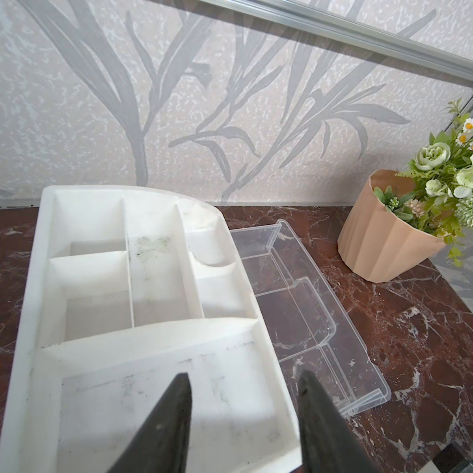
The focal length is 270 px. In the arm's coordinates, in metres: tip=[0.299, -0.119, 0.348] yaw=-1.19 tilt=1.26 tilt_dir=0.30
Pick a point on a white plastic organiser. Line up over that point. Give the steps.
White plastic organiser: at (141, 308)
Going straight down, the gripper lands at: (192, 450)
Error right in the image: about -0.060 m
Error up in the image: about 0.095 m
Image right, in the arm's axes = (cos(yaw), sin(yaw)) = (cos(-1.19), sin(-1.19)) = (0.372, -0.928)
Image up, in the arm's axes = (-sin(yaw), cos(yaw)) = (0.928, 0.372)
Move = error right * image right + error up * image up = -0.060 * (0.372, -0.928) + 0.095 * (0.928, 0.372) = (0.066, 0.091) m
New position = tip + move = (0.299, -0.119) + (0.066, 0.091) = (0.365, -0.028) m
Length of the move = sqrt(0.066^2 + 0.091^2) = 0.112 m
Lined up already (within 0.02 m)? 0.112 >= 0.02, so no
